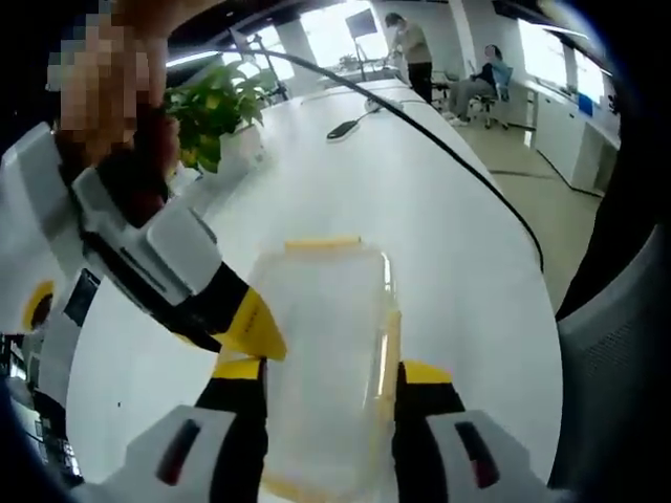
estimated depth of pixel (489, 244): 207 mm.
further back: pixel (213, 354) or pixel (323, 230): Pixel (323, 230).
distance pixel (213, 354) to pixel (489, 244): 342 mm.
